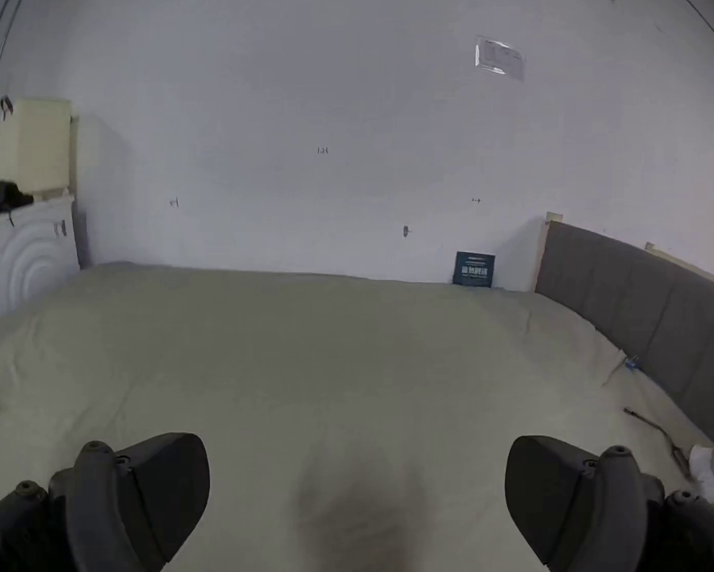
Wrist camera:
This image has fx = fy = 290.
<question>Which of pixel (595, 211) and pixel (568, 112) is the camera farther from?</question>
<answer>Pixel (595, 211).</answer>
<question>Tell me how far into the scene pixel (499, 90) sits, measured from the camera. No need to be exact.</question>
<answer>Approximately 907 mm.</answer>
<question>Estimate how far pixel (544, 253) lies from pixel (568, 112) in the physical scene. No need to be exact.</question>
<answer>Approximately 657 mm.</answer>
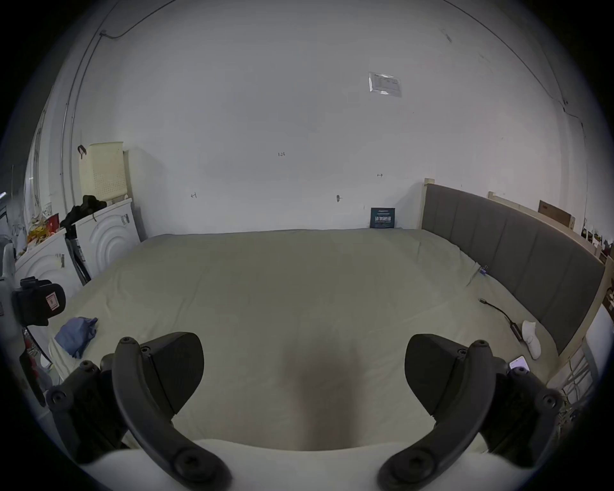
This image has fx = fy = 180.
<question>Which of pixel (315, 202) and pixel (185, 341) is the camera farther from?</question>
<answer>Pixel (315, 202).</answer>
<question>Tell me how far into the scene pixel (247, 385) sits, measured from the camera. No need to be exact.</question>
<answer>Approximately 272 mm.</answer>
<question>Estimate how far pixel (194, 175) lies from pixel (418, 220) in the physical scene. No need to be exact.</question>
<answer>Approximately 1577 mm.</answer>
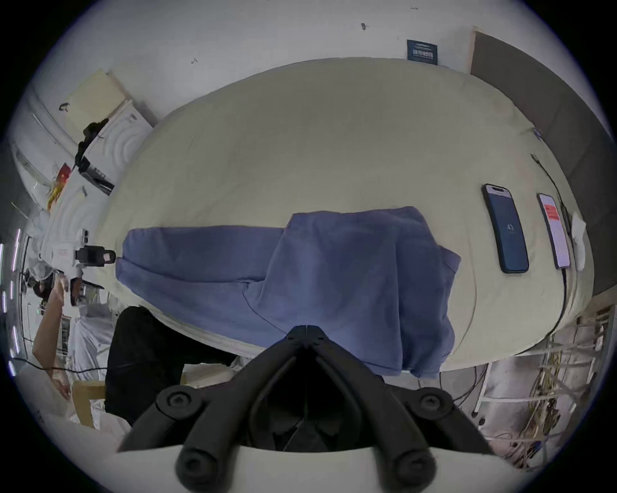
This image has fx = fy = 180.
<question>Which of pixel (406, 101) and pixel (189, 356) is the camera farther from?</question>
<answer>Pixel (189, 356).</answer>
<question>Tell me how far into the scene pixel (250, 263) sits, measured from the camera. No need to be exact.</question>
<answer>Approximately 238 mm.</answer>
<question>Estimate how far pixel (189, 356) lies from pixel (357, 196) in the physical scene. No need to be exact.</question>
<answer>Approximately 538 mm.</answer>
